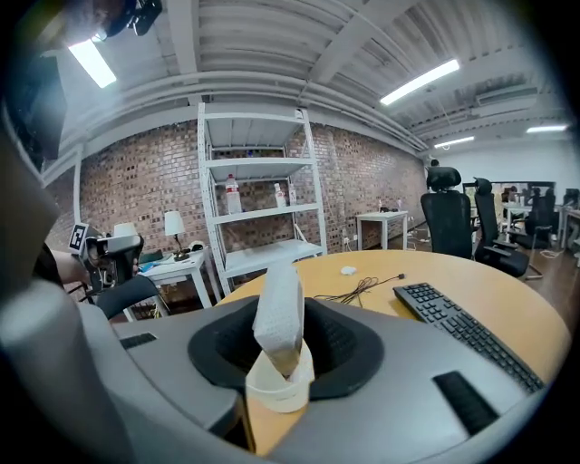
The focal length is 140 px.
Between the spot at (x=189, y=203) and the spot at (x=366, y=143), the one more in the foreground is the spot at (x=189, y=203).
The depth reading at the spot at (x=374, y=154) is 7.5 feet.
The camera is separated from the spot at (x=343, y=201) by 6.8 feet.
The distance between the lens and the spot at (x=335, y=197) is 6.6 feet.
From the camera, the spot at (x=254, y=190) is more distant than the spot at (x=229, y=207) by 1.8 feet.
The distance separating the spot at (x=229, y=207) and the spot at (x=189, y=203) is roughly 2.4 feet.
